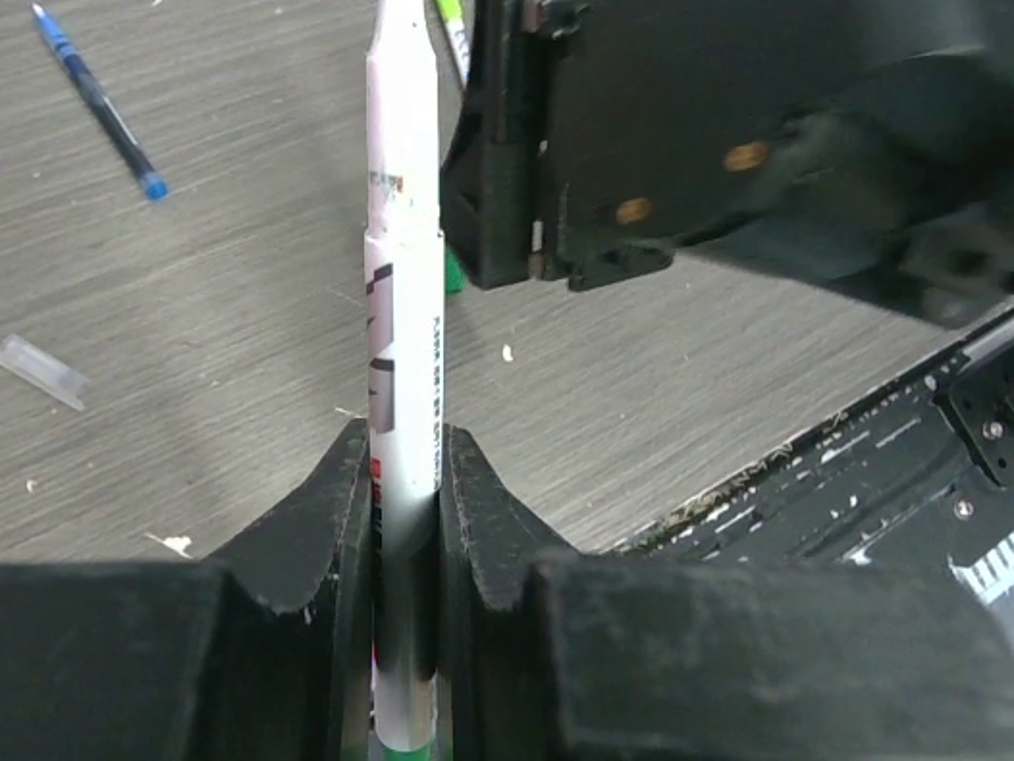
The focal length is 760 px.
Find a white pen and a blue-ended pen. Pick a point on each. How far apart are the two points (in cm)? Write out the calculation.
White pen: at (405, 253), depth ~ 9.0 cm
Blue-ended pen: at (153, 183), depth ~ 37.1 cm
Gap in the image plane ~ 14.6 cm
Depth gap = 37.1 - 9.0 = 28.1 cm
Straight-line distance = sqrt(gap in the image plane**2 + depth gap**2) = sqrt(14.6**2 + 28.1**2) = 31.7 cm
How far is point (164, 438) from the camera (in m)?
0.350
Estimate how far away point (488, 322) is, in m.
0.403
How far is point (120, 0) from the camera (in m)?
0.397
